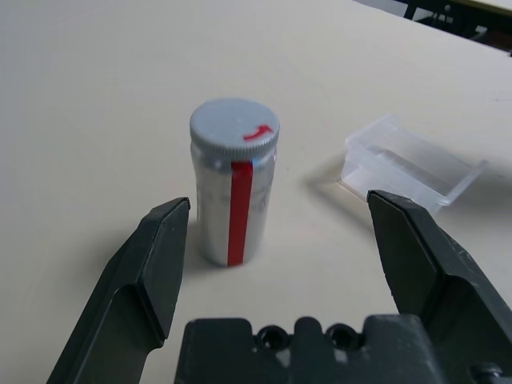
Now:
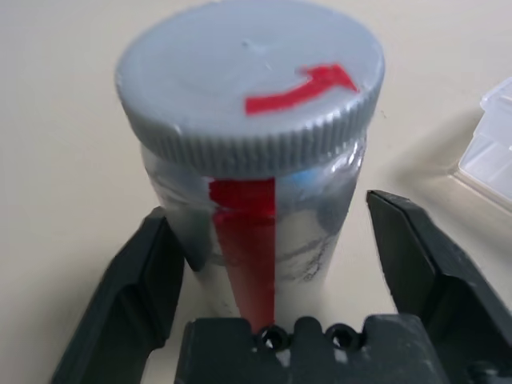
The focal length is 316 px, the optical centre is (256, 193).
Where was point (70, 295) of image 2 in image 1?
[112, 243]
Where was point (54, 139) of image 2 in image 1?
[79, 151]
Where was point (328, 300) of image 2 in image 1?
[267, 244]
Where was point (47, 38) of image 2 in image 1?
[54, 76]
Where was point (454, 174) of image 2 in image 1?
[339, 181]
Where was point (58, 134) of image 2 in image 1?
[81, 148]
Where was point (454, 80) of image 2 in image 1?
[344, 128]
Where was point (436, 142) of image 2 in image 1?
[330, 164]
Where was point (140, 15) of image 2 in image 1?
[128, 65]
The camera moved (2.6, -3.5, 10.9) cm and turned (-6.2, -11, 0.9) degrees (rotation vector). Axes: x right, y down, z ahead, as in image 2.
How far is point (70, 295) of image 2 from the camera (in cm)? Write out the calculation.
Match in image 1: (112, 243)
Lens distortion: small
Without the rotation = (112, 243) rotated by (6.2, 11, -0.9) degrees = (182, 208)
Disparity in x = 182 - 70 = 112 px
Pixels from centre = 182 - 256 = -74 px
Depth = (focal length * move right - pixels from centre * move ahead) / disparity = (316 * 2.6 - (-74) * 10.9) / 112 = (821.6 - (-806.6)) / 112 = 1628.2 / 112 = 14.5 cm
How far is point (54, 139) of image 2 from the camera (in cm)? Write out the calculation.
Match in image 1: (79, 151)
Lens distortion: small
Without the rotation = (79, 151) rotated by (6.2, 11, -0.9) degrees = (148, 123)
Disparity in x = 148 - 54 = 94 px
Pixels from centre = 148 - 256 = -108 px
Depth = (focal length * move right - pixels from centre * move ahead) / disparity = (316 * 2.6 - (-108) * 10.9) / 94 = (821.6 - (-1177.2)) / 94 = 1998.8 / 94 = 21.3 cm
